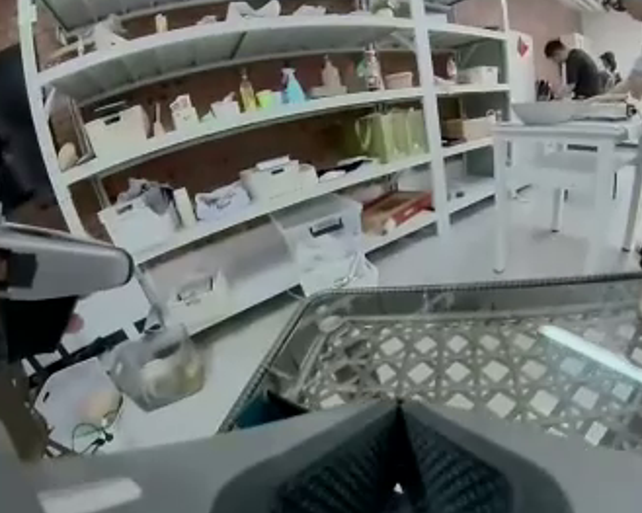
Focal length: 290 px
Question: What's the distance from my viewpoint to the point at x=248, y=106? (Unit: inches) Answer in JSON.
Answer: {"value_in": 51.9}

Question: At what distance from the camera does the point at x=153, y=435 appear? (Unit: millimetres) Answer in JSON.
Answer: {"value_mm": 1112}

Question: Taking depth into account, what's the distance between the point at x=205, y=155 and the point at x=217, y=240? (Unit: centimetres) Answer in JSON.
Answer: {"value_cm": 55.5}

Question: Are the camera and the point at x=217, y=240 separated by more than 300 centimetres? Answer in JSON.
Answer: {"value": false}

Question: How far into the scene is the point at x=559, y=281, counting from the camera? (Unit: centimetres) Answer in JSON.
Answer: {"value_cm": 30.2}

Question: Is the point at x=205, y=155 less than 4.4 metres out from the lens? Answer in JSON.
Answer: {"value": true}

